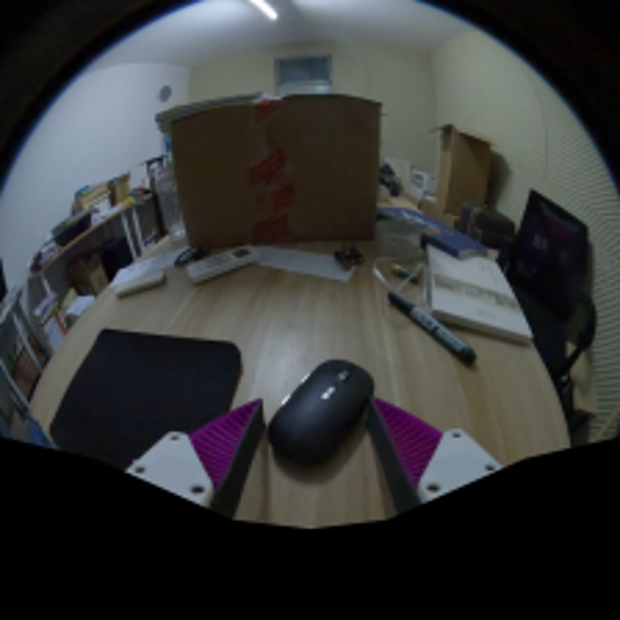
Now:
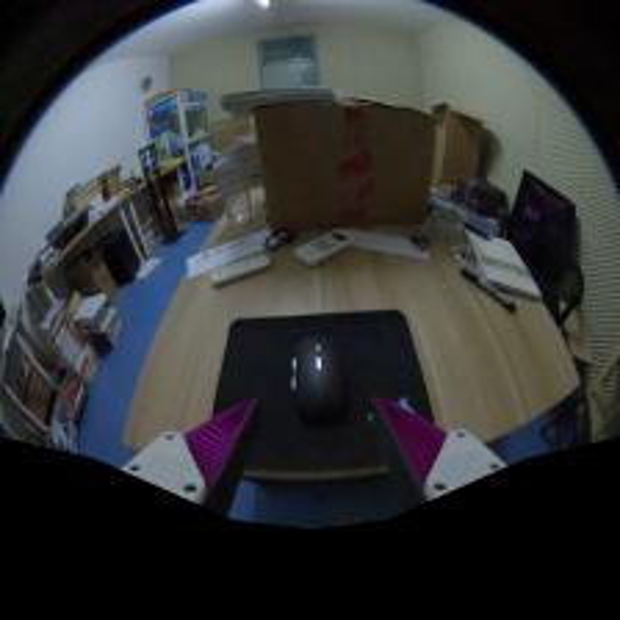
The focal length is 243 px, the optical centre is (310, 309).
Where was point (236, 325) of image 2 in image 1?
[102, 335]
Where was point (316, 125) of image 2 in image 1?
[224, 130]
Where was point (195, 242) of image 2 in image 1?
hidden
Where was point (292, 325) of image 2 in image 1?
[133, 341]
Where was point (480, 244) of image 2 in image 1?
[442, 263]
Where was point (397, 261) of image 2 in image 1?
[296, 282]
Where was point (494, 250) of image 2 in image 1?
[464, 271]
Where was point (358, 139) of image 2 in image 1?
[270, 139]
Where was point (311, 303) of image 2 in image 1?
[165, 322]
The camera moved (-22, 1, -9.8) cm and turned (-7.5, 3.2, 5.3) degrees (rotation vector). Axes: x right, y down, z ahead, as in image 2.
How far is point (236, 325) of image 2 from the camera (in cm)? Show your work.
In image 1: (102, 335)
Lens distortion: too large to triangulate
Depth by eye ≈ 35.0 cm
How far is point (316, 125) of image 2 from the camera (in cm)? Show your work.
In image 1: (224, 130)
Lens distortion: too large to triangulate
Depth by eye ≈ 37.6 cm
